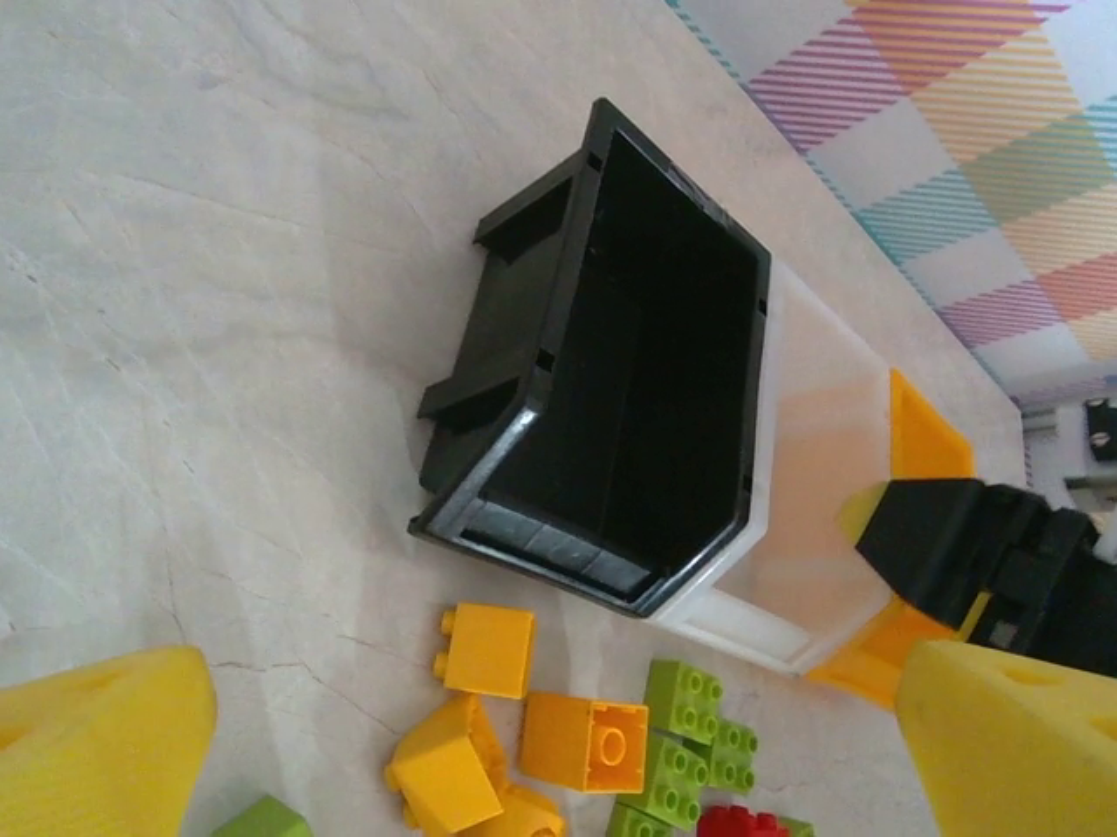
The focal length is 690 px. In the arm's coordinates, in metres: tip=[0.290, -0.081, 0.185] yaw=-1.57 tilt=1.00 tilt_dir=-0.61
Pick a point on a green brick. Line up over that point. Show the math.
Green brick: at (681, 693)
Spot straight below the gripper: (196, 657)
Gap right in the image ≈ 0.209 m
Gap up in the image ≈ -0.020 m
Image right, in the arm's axes = (cos(yaw), sin(yaw)) = (cos(-1.57), sin(-1.57)) = (0.001, -1.000)
Image up, in the arm's axes = (-sin(yaw), cos(yaw)) = (1.000, 0.001)
Move = gap right × image right + gap up × image up = 0.209 × (0.001, -1.000) + (-0.020) × (1.000, 0.001) = (-0.020, -0.209) m
Goal = tip + move = (0.290, -0.081) + (-0.020, -0.209) = (0.270, -0.290) m
Length of the move = √((-0.020)² + (-0.209)²) = 0.210 m
Lined up to begin with (within 0.02 m)? 0.210 ≥ 0.02, so no
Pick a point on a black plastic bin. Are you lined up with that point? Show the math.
Black plastic bin: at (587, 466)
Spot straight below the gripper: (196, 657)
Gap right in the image ≈ 0.162 m
Gap up in the image ≈ 0.085 m
Image right, in the arm's axes = (cos(yaw), sin(yaw)) = (cos(-1.57), sin(-1.57)) = (0.001, -1.000)
Image up, in the arm's axes = (-sin(yaw), cos(yaw)) = (1.000, 0.001)
Move = gap right × image right + gap up × image up = 0.162 × (0.001, -1.000) + 0.085 × (1.000, 0.001) = (0.085, -0.162) m
Goal = tip + move = (0.290, -0.081) + (0.085, -0.162) = (0.375, -0.243) m
Length of the move = √(0.085² + (-0.162)²) = 0.183 m
Lined up (within 0.02 m)? 0.183 ≥ 0.02, so no
